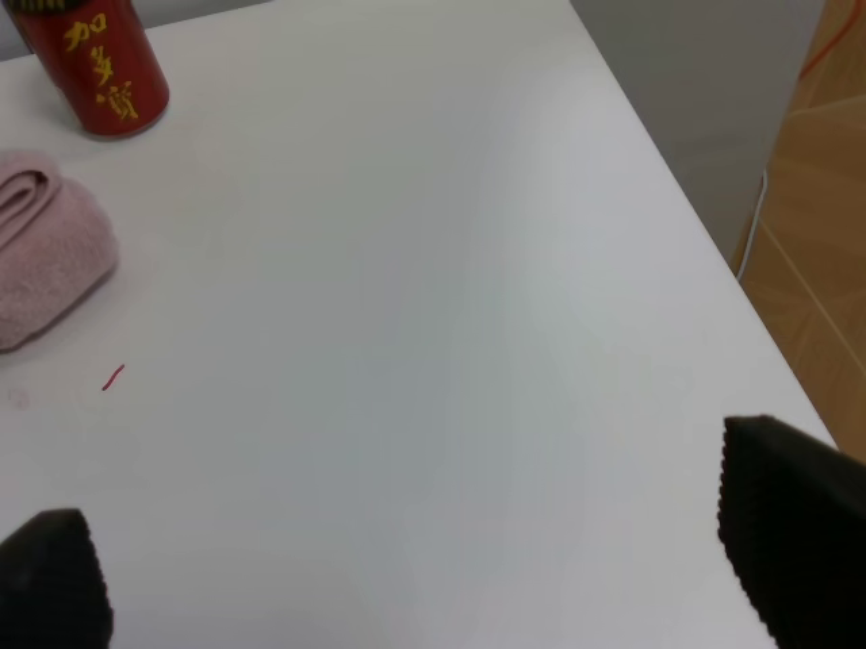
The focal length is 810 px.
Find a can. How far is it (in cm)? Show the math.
Location: (91, 46)
Edge pixels: (52, 77), (141, 26)
Span in pixels = sqrt((141 - 52)^2 + (77 - 26)^2) = 103 px
Real span ≈ 5.6 cm
Depth = focal length * real span / span in pixels = 810 * 5.6 / 103 = 44.0 cm
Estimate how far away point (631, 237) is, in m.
0.400
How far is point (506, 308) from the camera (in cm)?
38.0
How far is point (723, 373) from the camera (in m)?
0.350
